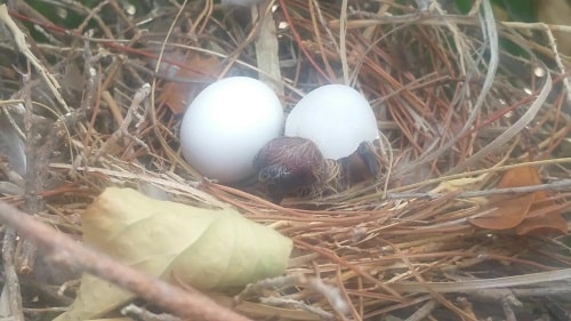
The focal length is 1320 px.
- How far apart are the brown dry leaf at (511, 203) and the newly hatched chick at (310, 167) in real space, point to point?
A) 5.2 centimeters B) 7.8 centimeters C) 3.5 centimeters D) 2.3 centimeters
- A
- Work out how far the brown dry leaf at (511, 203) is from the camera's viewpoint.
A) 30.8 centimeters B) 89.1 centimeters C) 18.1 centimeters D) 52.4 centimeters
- A
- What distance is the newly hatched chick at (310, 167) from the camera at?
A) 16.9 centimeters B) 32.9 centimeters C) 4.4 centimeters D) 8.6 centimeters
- B
